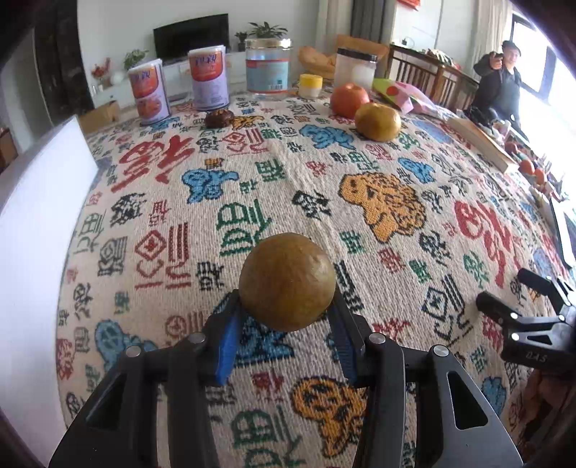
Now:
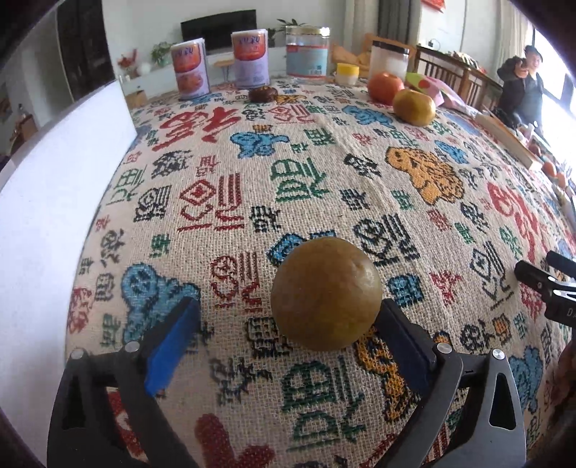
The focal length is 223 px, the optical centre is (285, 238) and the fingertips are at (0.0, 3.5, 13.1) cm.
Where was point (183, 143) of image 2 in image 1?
[138, 184]
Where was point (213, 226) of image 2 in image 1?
[164, 284]
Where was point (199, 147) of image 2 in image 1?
[153, 189]
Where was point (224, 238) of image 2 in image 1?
[174, 297]
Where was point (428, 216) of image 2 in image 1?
[379, 258]
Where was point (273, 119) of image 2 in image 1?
[226, 150]
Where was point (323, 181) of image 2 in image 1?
[268, 228]
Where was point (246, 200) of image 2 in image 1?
[192, 255]
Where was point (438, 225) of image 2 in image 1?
[389, 267]
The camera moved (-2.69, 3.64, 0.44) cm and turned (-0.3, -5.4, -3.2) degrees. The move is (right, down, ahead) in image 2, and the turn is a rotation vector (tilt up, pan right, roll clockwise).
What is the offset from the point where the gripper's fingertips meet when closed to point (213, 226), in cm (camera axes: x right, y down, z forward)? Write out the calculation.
In image 1: (164, 284)
Lens distortion: too large to triangulate
Depth by eye: about 14.6 cm
Right of the camera: about -4.9 cm
Down from the camera: about -0.8 cm
From the fingertips = (right, down, depth) - fingertips = (-4.9, -0.8, 14.6) - (0.0, 3.5, 13.1) = (-4.9, -4.3, 1.5) cm
Between the fingers? no
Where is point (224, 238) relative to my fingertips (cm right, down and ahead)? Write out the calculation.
In image 1: (174, 297)
Lens distortion: too large to triangulate
Depth by eye: about 14.0 cm
Right of the camera = (x - centre x) * depth / focal length = (224 - 285) * 14.0 / 223 = -3.8 cm
Down from the camera = (y - centre y) * depth / focal length = (238 - 238) * 14.0 / 223 = 0.0 cm
From the fingertips = (right, down, depth) - fingertips = (-3.8, 0.0, 14.0) - (0.0, 3.5, 13.1) = (-3.8, -3.5, 0.9) cm
Between the fingers? no
